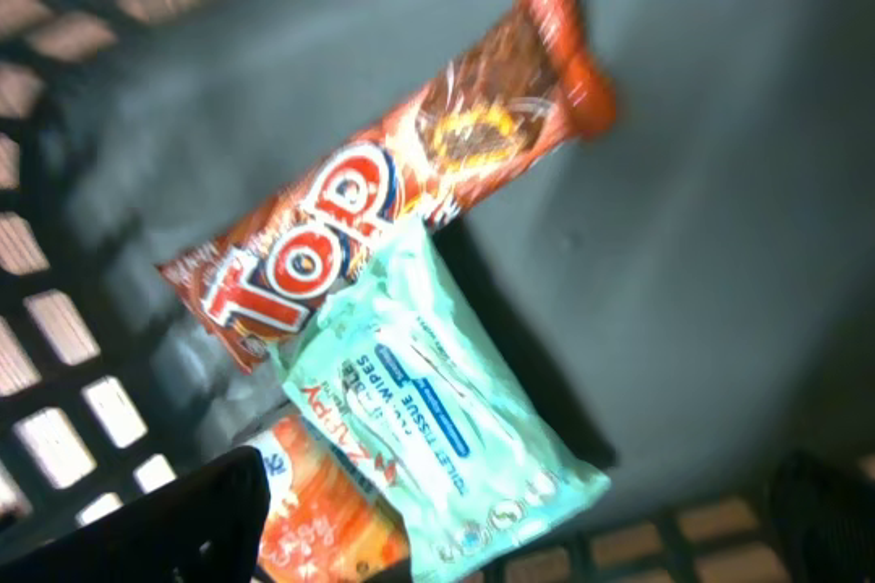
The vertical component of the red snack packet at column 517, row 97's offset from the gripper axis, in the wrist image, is 0.054 metres up.
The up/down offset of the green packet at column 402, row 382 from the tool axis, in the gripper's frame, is 0.035 metres down.
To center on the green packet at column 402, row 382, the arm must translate left.
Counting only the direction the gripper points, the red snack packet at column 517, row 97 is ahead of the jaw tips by 0.107 metres.
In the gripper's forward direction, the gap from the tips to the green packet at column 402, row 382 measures 0.077 metres.
